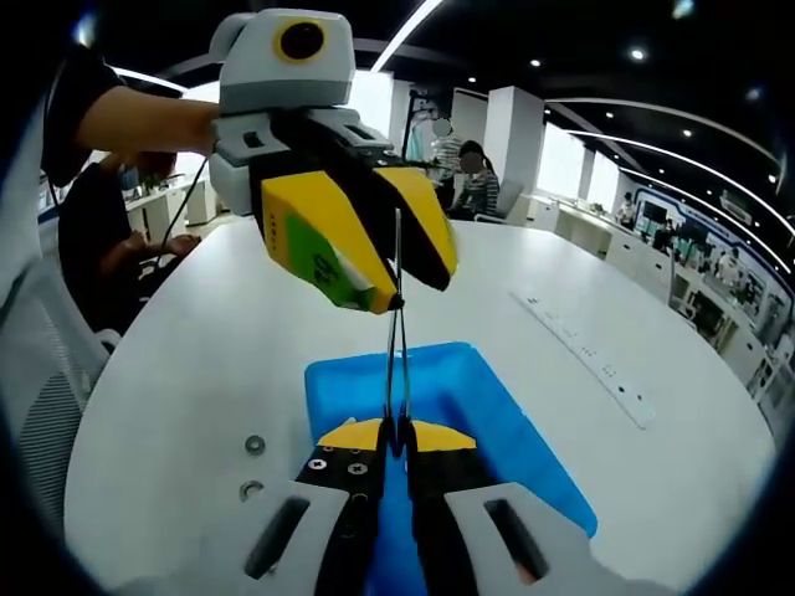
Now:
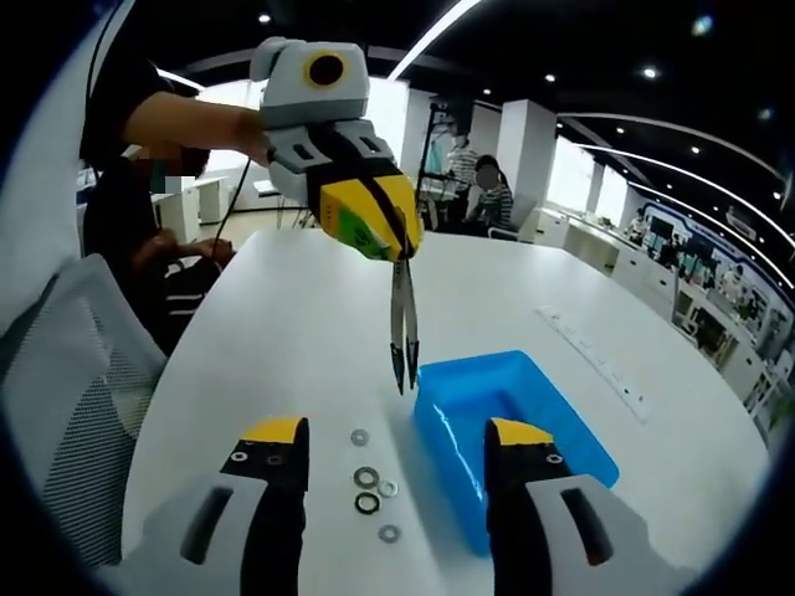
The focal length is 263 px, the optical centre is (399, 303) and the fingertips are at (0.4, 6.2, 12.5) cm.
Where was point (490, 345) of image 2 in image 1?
[434, 336]
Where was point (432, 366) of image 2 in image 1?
[333, 362]
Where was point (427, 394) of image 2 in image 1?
[322, 394]
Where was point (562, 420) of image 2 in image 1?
[518, 429]
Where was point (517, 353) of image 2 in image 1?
[459, 345]
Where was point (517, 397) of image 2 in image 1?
[461, 400]
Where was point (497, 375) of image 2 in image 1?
[434, 373]
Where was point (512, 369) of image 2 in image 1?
[454, 365]
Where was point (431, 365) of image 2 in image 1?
[331, 361]
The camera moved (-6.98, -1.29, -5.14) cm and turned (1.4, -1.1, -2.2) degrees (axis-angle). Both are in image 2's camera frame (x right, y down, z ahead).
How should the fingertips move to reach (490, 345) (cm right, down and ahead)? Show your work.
Match in image 1: (434, 336)
Lens distortion: too large to triangulate
Depth by eye ≈ 33.4 cm
Right of the camera ≈ 12.2 cm
Down from the camera ≈ 5.7 cm
From the fingertips = (right, down, depth) - fingertips = (12.2, 5.7, 33.4) - (0.4, 6.2, 12.5) = (11.8, -0.5, 20.9) cm
Would closing now pinch that exact spot? no
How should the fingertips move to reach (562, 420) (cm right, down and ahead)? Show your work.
Match in image 1: (518, 429)
Lens distortion: too large to triangulate
Depth by eye ≈ 18.3 cm
Right of the camera ≈ 14.4 cm
Down from the camera ≈ 10.3 cm
From the fingertips = (right, down, depth) - fingertips = (14.4, 10.3, 18.3) - (0.4, 6.2, 12.5) = (14.0, 4.1, 5.8) cm
Would closing now pinch that exact spot? no
